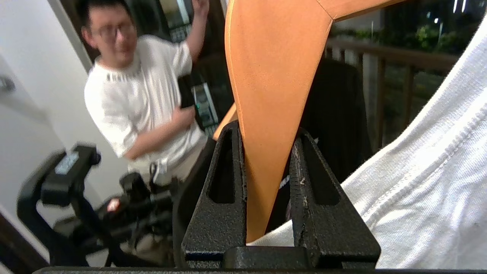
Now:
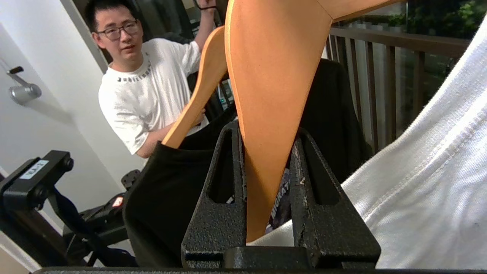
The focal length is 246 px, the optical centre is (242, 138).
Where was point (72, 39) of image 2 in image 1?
[53, 33]
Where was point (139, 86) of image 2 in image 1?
[129, 86]
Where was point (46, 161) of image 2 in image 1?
[76, 157]
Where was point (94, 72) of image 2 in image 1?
[77, 70]
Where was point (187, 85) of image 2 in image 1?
[177, 87]
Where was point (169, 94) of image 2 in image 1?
[159, 96]
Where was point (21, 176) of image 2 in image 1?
[55, 172]
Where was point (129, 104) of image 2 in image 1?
[118, 103]
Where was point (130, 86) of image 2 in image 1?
[120, 85]
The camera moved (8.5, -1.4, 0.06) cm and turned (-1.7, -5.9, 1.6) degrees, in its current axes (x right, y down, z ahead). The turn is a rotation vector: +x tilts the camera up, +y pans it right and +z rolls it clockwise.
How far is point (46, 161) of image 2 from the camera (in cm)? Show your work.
Same point in image 1: (76, 157)
Lens distortion: small
Corrected for the turn = (76, 157) rotated by (1.7, 5.9, -1.6) degrees = (111, 153)
Disparity in x = 111 - 46 = 65 px
Pixels from centre = 111 - 242 = -131 px
Depth = (focal length · move right - pixels from centre · move ahead) / disparity = (246 · 8.5 - (-131) · 0.06) / 65 = (2091 - (-7.86)) / 65 = 2098.86 / 65 = 32.3 cm
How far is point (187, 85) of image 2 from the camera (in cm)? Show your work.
Same point in image 1: (177, 87)
Lens distortion: small
Corrected for the turn = (177, 87) rotated by (1.7, 5.9, -1.6) degrees = (202, 82)
Disparity in x = 202 - 187 = 15 px
Pixels from centre = 202 - 242 = -40 px
Depth = (focal length · move right - pixels from centre · move ahead) / disparity = (246 · 8.5 - (-40) · 0.06) / 15 = (2091 - (-2.4)) / 15 = 2093.4 / 15 = 139.6 cm
